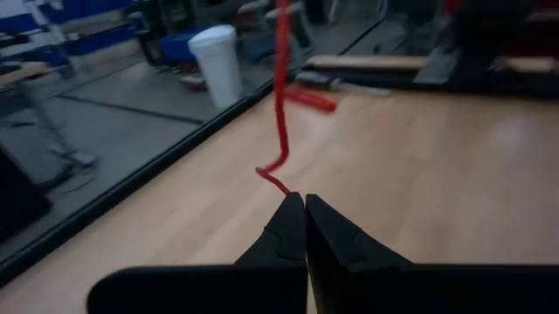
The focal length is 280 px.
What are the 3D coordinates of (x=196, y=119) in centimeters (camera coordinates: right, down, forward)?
(-75.8, -35.3, 251.0)

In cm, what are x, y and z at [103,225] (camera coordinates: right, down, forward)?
(-22.8, 8.5, 36.0)

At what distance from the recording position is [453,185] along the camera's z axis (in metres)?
0.312

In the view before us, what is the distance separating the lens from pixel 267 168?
0.382 metres

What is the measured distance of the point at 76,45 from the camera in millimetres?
4645

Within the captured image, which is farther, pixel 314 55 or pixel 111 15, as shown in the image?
pixel 111 15

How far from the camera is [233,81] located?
2.534 m

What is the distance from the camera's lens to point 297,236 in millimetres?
70

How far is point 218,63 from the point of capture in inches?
93.78

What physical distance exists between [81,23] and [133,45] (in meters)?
0.805

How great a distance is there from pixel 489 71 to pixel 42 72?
239.8 cm

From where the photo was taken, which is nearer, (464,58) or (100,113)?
(464,58)

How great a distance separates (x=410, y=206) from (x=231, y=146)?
285mm

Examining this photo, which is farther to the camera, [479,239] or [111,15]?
[111,15]

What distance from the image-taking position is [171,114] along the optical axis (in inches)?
106.53

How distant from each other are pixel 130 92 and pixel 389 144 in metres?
3.826

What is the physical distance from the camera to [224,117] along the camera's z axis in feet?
1.742

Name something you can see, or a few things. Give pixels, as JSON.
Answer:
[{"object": "thin red wire", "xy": [281, 97]}]
